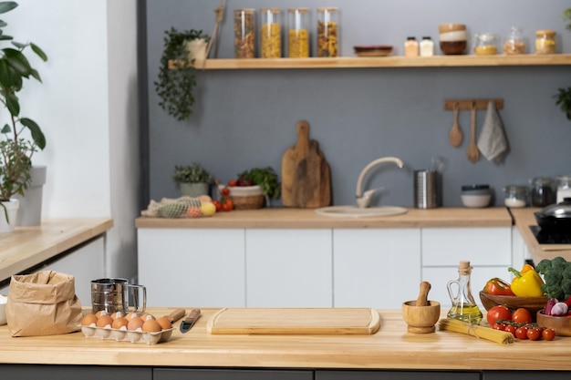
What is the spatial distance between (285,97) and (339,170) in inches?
22.3

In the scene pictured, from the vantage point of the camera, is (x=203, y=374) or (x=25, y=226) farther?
(x=25, y=226)

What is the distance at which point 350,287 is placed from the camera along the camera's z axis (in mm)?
5051

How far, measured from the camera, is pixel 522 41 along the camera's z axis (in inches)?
214

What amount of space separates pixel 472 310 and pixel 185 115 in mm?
3370

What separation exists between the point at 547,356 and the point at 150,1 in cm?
412

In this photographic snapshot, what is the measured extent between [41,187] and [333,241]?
5.15ft

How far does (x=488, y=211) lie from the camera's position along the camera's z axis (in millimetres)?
5270

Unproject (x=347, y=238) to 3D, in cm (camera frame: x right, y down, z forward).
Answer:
(34, 26, 503)

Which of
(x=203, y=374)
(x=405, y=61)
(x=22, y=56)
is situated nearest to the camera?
(x=203, y=374)

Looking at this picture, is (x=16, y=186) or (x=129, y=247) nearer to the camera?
(x=16, y=186)

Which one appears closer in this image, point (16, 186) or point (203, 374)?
point (203, 374)

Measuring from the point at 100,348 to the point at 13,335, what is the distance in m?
0.29

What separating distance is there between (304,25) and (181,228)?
1.48 meters

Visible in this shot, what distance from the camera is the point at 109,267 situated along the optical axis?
196 inches

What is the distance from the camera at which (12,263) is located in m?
3.42

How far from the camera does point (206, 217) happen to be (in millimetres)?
5207

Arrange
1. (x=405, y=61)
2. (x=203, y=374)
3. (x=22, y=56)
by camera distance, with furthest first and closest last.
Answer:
1. (x=405, y=61)
2. (x=22, y=56)
3. (x=203, y=374)

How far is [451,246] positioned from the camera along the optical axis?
5.01m

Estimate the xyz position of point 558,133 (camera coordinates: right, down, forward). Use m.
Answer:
(1.65, -0.34, 5.57)

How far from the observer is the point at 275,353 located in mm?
2287

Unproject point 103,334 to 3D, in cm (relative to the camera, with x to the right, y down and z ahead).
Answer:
(-48, 38, 243)

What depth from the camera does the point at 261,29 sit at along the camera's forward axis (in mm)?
5562
